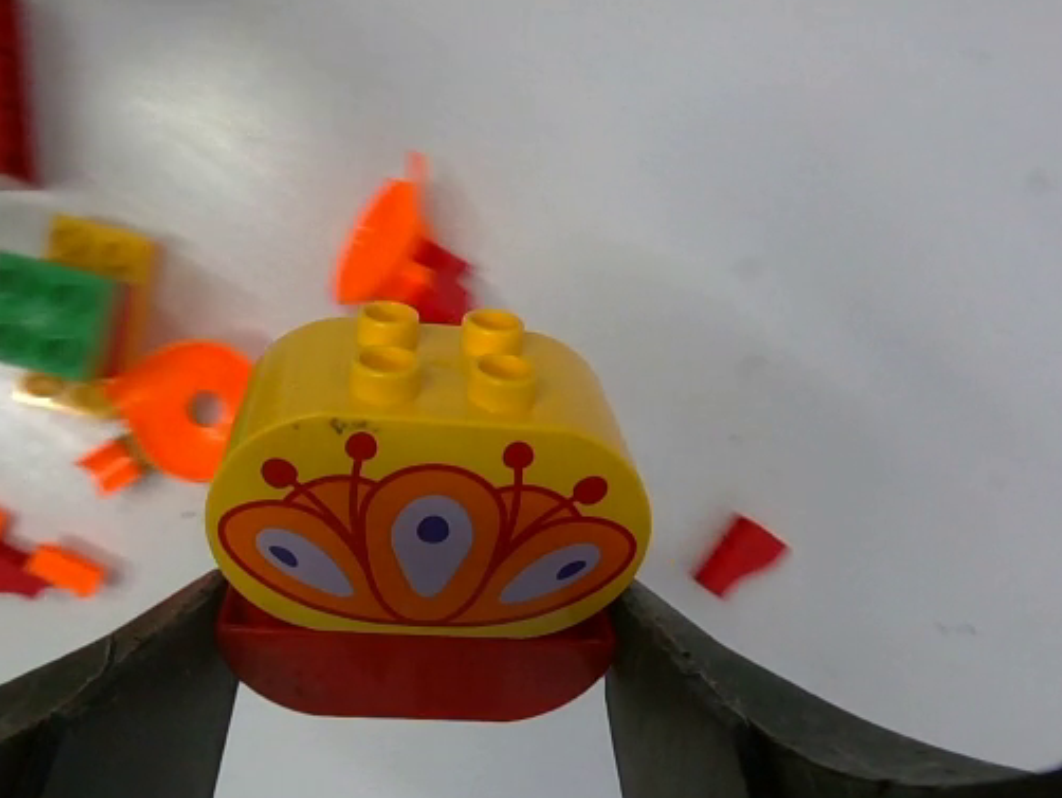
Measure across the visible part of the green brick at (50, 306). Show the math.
Physical size ≈ 3.1 cm
Edge pixels: (36, 369), (60, 264)
Size in pixels = √((60 − 36)² + (369 − 264)²) = 108 px
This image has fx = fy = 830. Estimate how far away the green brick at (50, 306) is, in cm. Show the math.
Distance from the camera = focal length × physical size ÷ size in pixels = 830 × 3.1 ÷ 108 = 23.8 cm
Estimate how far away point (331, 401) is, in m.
0.108
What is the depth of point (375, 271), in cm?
27.4
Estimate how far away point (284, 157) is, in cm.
28.9
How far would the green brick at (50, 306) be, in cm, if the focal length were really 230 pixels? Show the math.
Distance from the camera = focal length × physical size ÷ size in pixels = 230 × 3.1 ÷ 108 = 6.6 cm
